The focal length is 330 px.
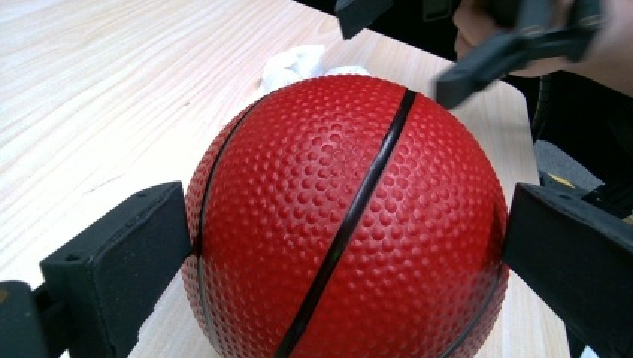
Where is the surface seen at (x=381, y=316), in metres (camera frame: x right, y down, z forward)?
(0.014, 0.031, 0.072)

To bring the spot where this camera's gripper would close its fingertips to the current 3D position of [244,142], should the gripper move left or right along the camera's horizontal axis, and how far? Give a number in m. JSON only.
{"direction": "left", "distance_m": 0.029}

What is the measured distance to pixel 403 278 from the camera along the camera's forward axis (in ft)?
0.239

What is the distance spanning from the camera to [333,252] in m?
0.072

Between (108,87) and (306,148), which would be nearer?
(306,148)

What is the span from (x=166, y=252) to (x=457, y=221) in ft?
0.232

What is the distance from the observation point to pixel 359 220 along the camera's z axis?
0.073 meters

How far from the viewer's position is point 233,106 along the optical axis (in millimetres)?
268

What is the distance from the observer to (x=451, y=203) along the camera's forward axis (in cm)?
8.0

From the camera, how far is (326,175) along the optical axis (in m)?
0.076

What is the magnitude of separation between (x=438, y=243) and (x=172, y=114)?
0.229 metres

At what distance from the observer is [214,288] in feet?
0.278

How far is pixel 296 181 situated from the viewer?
0.077 meters

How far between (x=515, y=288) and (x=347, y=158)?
199 millimetres

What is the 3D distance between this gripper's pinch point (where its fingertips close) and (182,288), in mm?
110

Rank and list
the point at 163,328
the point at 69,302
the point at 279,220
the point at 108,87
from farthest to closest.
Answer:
the point at 108,87
the point at 163,328
the point at 279,220
the point at 69,302

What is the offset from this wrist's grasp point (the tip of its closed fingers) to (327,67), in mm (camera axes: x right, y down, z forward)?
(2, -123, 222)

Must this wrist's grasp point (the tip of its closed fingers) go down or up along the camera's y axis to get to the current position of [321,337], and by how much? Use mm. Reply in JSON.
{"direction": "down", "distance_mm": 28}

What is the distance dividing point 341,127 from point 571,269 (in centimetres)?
5.8

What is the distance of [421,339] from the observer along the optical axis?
8.4 centimetres

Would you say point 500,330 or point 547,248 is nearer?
point 547,248

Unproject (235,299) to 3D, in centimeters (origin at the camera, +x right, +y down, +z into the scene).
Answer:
(-2.0, 3.0, 8.0)

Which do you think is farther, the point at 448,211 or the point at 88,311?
the point at 448,211

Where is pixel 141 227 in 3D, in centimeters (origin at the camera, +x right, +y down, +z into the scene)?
(-3.7, 1.0, 6.7)

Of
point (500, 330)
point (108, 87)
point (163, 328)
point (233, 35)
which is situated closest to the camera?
point (163, 328)

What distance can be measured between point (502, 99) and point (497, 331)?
0.279 meters

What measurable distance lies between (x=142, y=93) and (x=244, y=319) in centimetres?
23.7
